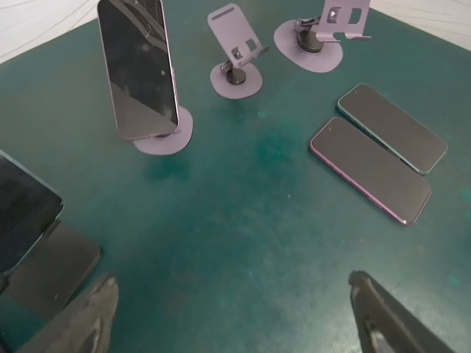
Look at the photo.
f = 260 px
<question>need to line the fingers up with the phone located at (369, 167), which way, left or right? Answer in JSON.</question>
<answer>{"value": "right"}</answer>
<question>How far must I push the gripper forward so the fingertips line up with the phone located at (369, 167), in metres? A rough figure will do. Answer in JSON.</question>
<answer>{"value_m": 0.22}</answer>
